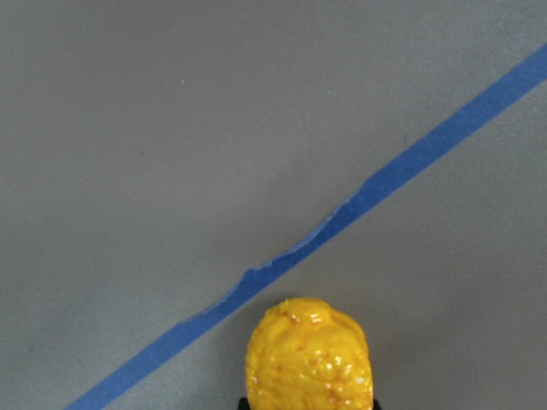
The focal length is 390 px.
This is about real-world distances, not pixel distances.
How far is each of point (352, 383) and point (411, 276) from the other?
0.160 feet

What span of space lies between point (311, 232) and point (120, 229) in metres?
0.079

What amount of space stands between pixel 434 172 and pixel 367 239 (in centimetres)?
3.6

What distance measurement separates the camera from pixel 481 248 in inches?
5.89

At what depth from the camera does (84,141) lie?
0.162 meters

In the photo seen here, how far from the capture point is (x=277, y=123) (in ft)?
0.501

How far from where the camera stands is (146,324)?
16.8 centimetres

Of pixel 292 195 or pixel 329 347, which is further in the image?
pixel 292 195

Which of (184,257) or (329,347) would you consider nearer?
(329,347)

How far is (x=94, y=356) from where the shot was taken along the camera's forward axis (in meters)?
0.172

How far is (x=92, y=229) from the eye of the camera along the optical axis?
0.166 metres

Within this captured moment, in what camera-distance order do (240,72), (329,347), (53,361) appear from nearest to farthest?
(329,347), (240,72), (53,361)

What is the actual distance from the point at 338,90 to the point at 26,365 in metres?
0.180

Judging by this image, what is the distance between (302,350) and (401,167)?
76mm

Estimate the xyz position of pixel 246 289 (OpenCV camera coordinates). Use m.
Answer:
(-0.011, 0.035, 0.161)

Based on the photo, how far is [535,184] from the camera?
0.476 feet

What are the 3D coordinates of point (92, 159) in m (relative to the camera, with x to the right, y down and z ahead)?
(-0.074, -0.018, 0.162)

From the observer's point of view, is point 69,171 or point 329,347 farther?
point 69,171

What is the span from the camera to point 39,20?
158 millimetres

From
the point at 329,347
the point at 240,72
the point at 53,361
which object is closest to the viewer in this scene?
the point at 329,347

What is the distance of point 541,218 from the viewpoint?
146 millimetres

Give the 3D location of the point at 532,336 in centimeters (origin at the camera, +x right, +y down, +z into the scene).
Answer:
(10.0, 5.1, 15.1)

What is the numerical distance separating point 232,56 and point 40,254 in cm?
11.7
